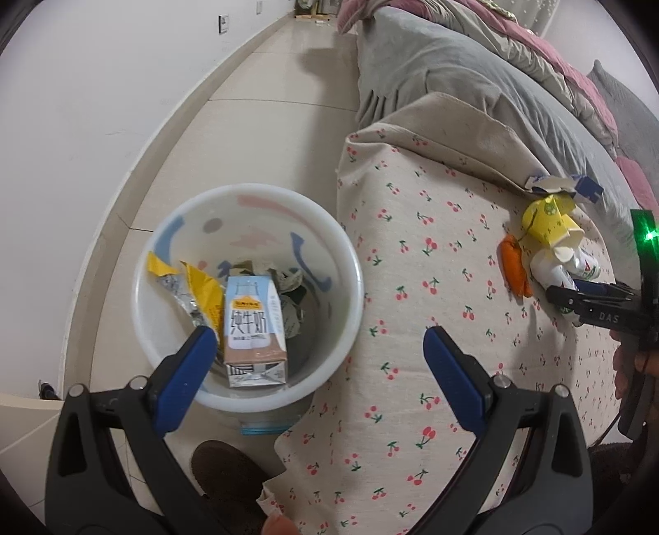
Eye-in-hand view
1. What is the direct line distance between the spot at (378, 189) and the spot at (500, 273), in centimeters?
Looks like 14.9 cm.
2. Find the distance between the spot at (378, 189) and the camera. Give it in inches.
The depth is 8.6 in.
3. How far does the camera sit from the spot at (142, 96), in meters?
Somewhere near 0.423 m.
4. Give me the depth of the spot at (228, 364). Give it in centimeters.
Depth: 16.8 cm.
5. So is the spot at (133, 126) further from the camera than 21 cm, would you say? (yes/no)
Yes.
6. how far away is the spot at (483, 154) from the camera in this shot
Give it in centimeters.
Roughly 21.4 cm.
